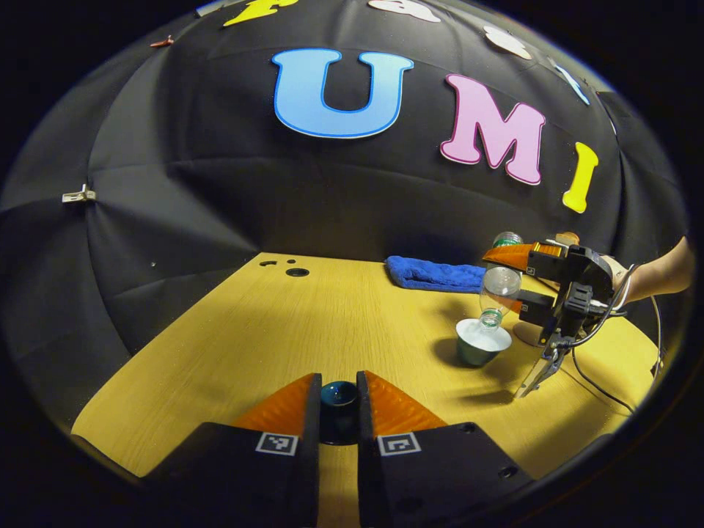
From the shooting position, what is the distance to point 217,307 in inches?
13.08

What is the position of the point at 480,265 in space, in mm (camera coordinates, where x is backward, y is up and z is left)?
(-641, -4, -394)

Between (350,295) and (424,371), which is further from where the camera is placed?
(350,295)

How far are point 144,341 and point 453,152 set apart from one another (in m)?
1.00

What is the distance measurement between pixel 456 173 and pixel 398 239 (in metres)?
0.25

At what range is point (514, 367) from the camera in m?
0.24

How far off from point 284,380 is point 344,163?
494 mm

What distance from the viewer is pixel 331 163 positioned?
1.615ft

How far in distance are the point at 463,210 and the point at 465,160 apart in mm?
147

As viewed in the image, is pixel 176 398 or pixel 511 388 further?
pixel 511 388

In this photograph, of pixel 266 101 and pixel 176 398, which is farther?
pixel 266 101

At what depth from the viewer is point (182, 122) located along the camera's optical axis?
14.95 inches

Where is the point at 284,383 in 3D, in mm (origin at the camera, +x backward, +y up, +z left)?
(-205, -140, 67)

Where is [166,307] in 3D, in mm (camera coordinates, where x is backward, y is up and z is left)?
(-501, -138, 523)

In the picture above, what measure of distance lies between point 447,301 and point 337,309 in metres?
0.23

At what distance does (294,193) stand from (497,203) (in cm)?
53.8

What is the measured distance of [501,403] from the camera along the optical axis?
0.591 ft

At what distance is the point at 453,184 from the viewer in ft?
1.70

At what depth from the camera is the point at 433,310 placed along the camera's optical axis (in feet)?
1.35

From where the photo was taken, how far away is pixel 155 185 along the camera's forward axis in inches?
16.43

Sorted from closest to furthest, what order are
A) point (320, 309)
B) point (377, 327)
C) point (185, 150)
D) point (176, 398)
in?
point (176, 398) < point (377, 327) < point (320, 309) < point (185, 150)

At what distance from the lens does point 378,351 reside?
11.14 inches

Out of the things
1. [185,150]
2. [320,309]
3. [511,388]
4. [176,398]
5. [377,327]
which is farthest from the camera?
[185,150]
